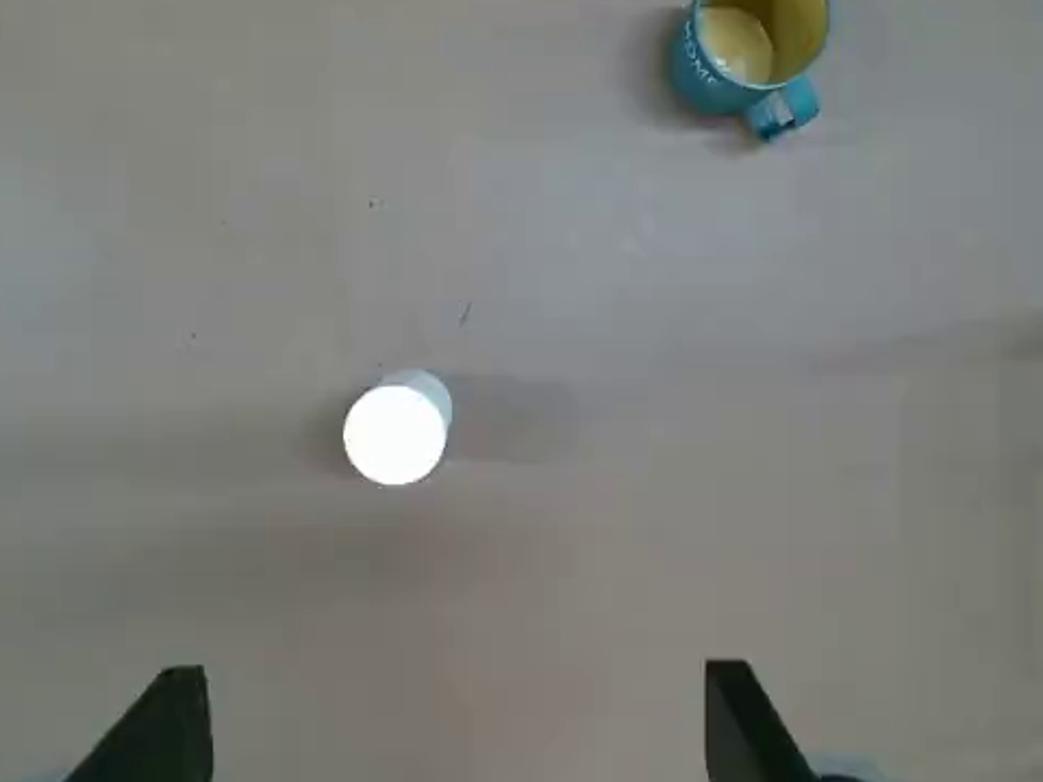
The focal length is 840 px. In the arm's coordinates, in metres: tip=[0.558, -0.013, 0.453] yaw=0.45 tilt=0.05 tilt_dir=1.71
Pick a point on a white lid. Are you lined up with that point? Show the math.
White lid: pixel (394, 429)
Going straight down, the gripper lands at: (492, 407)
Offset right in the picture ≈ -0.054 m
Offset up in the picture ≈ 0.002 m
Picture right, in the arm's axes = (cos(yaw), sin(yaw)) = (cos(0.45), sin(0.45)) = (0.900, 0.435)
Picture up, in the arm's axes = (-sin(yaw), cos(yaw)) = (-0.435, 0.900)
Move = offset right · picture right + offset up · picture up = -0.054 · (0.900, 0.435) + 0.002 · (-0.435, 0.900) = (-0.049, -0.022) m
New position = tip + move = (0.558, -0.013) + (-0.049, -0.022) = (0.509, -0.035) m
Length of the move = √((-0.049)² + (-0.022)²) = 0.054 m
Lined up (within 0.02 m)? 0.054 ≥ 0.02, so no
